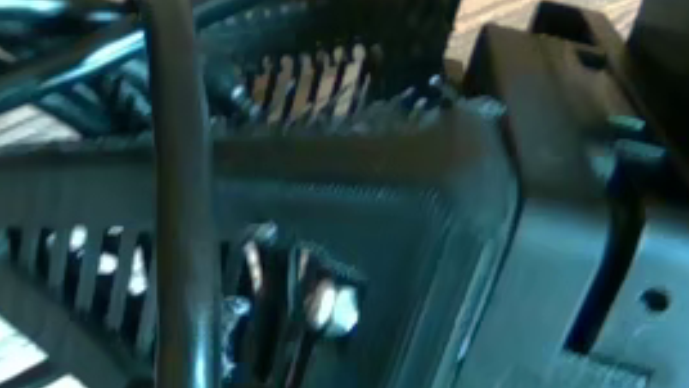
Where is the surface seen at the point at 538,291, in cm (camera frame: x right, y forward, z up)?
(2.0, 9.4, -1.0)

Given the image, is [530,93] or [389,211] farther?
[530,93]

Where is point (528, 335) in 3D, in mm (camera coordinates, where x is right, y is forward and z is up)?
(19, 97, -15)

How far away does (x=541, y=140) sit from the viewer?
105 millimetres

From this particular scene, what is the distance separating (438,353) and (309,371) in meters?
0.017

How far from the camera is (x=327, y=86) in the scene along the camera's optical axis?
6.80 inches

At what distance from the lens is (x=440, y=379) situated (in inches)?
3.84

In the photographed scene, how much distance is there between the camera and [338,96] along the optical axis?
0.173 metres

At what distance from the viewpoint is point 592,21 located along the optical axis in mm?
169

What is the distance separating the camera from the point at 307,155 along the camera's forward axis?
9.9 cm

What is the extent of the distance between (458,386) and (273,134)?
0.118 feet

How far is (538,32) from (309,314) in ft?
0.321

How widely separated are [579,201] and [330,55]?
0.090 m

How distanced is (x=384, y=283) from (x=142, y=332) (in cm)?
3.9

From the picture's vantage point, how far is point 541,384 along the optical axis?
100 millimetres

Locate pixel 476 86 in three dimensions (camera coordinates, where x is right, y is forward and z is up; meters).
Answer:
(0.020, 0.133, 0.017)

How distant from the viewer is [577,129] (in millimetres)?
112

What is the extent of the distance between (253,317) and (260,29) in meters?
0.078

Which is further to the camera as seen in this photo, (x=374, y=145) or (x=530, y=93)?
(x=530, y=93)

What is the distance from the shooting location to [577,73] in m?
0.133
